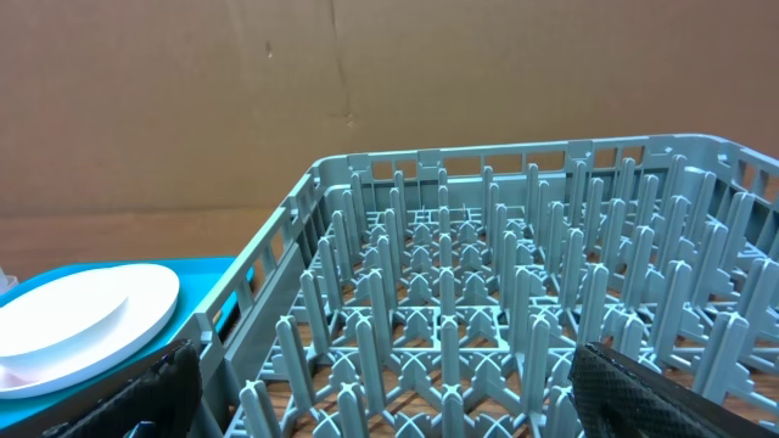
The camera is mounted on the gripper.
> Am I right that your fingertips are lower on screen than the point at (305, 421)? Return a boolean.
False.
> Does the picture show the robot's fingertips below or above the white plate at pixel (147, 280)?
The robot's fingertips appear below the white plate at pixel (147, 280) in the picture.
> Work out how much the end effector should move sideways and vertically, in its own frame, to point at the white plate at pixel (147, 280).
You'd move 260 millimeters left and 168 millimeters down.
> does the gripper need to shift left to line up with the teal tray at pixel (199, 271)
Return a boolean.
True
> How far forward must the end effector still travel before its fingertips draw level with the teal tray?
Around 332 millimeters forward.
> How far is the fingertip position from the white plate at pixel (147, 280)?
approx 421 millimeters
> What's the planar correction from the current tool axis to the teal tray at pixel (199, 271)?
Move the gripper 228 millimeters left and 187 millimeters down.
